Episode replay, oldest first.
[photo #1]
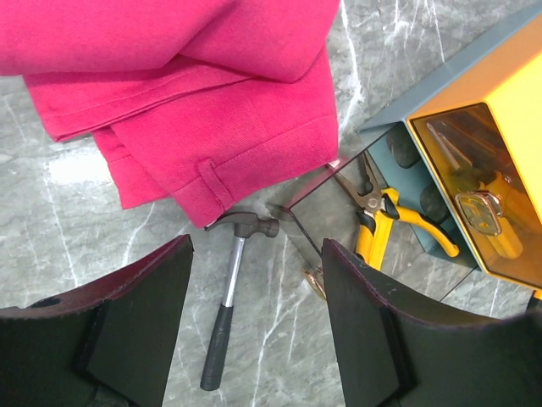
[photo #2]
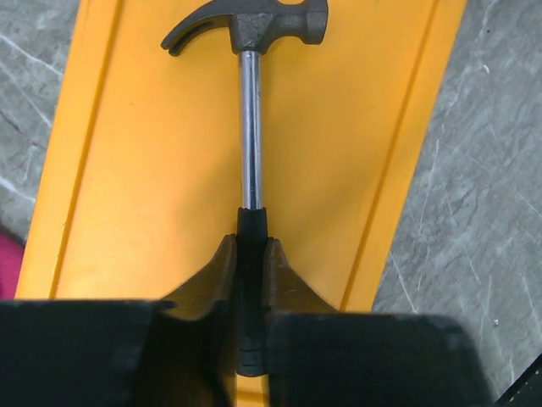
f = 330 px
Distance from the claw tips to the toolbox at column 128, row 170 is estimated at 6 cm.
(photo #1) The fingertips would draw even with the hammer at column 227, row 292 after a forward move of 5 cm.
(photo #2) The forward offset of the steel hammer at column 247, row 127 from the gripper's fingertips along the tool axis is 3 cm.
